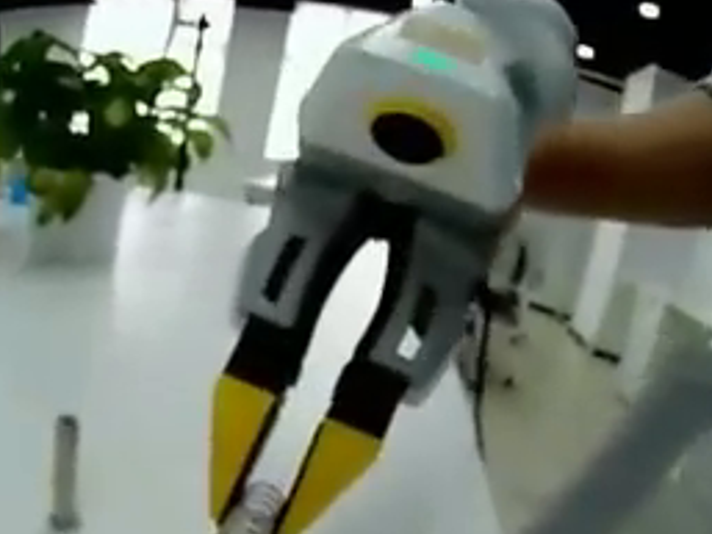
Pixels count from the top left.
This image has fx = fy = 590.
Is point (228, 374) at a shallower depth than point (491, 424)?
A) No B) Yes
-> B
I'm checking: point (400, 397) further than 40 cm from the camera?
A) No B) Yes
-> A
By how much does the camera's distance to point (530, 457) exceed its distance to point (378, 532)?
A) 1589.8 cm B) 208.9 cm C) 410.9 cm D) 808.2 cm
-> B
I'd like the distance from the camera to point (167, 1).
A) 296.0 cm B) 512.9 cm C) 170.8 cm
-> B
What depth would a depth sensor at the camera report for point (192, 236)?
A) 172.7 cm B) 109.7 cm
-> B
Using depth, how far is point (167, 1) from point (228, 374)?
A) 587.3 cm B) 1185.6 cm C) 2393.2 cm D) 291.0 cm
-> A
